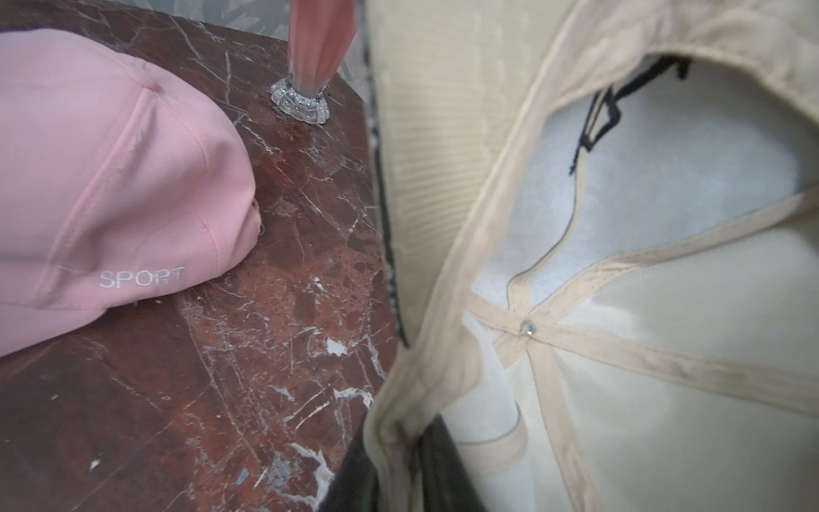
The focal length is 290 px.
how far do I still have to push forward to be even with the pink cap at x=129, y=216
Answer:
Approximately 102 millimeters
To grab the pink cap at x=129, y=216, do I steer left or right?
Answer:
Left
